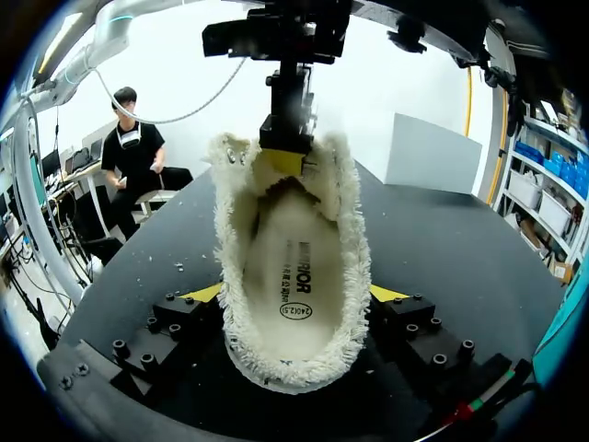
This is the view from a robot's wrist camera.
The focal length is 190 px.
Point (409, 307) and point (210, 121): which one is nearer to the camera?

Point (409, 307)

How much more remote from the camera is point (281, 101) than point (341, 343), in inches?

0.9 in

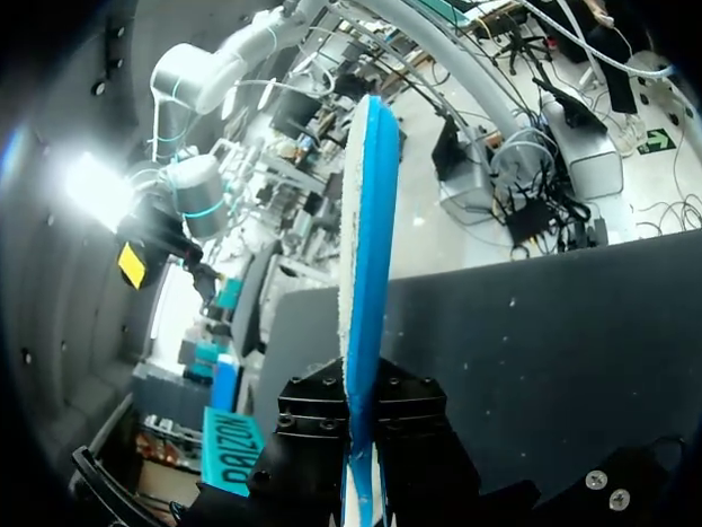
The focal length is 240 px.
Point (167, 322) and point (295, 103): which one is nearer to the camera?

Point (295, 103)

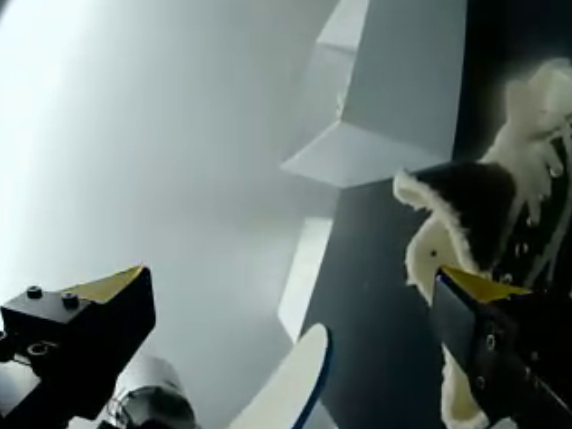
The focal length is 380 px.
Point (326, 348) and point (122, 219): which one is nearer to the camera?

Point (326, 348)

